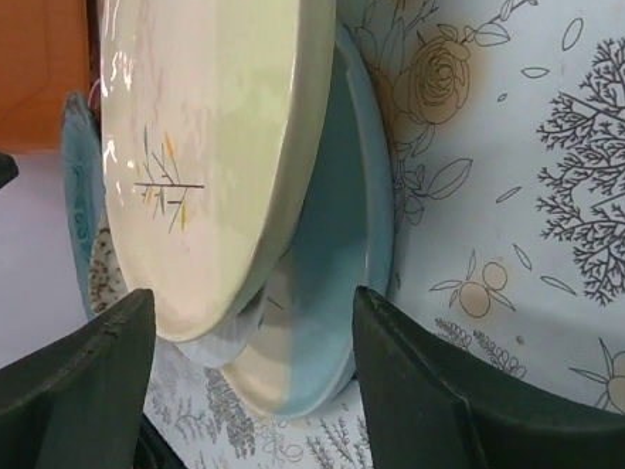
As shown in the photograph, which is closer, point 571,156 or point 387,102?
point 571,156

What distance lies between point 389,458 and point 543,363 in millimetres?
61

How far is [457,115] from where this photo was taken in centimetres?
16.7

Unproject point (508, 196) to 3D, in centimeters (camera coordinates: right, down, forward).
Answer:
(5.2, -1.0, 15.4)

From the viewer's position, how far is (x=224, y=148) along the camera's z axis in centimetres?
17.7

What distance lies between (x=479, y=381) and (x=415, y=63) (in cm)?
12.1

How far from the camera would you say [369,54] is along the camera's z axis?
200 mm

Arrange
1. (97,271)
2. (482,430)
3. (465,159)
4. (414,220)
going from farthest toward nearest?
(97,271) > (414,220) > (465,159) > (482,430)

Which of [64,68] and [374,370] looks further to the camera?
[64,68]

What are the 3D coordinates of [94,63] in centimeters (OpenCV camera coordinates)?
(-26.5, -20.9, 65.1)

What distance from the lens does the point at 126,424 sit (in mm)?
114

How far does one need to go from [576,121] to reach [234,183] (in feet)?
0.307

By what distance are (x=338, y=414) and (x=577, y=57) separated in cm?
16.6

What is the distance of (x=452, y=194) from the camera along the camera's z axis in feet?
0.564

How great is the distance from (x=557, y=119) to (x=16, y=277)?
86.1cm

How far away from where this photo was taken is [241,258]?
164 millimetres

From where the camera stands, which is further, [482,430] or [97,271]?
[97,271]

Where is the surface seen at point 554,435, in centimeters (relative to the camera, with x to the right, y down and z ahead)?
(2.1, 1.7, 5.0)

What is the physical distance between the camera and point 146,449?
0.569 meters

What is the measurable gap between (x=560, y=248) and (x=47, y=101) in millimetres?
607

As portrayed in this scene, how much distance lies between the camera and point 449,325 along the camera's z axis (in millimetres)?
177

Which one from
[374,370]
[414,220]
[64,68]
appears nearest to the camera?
[374,370]

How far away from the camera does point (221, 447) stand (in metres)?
0.373
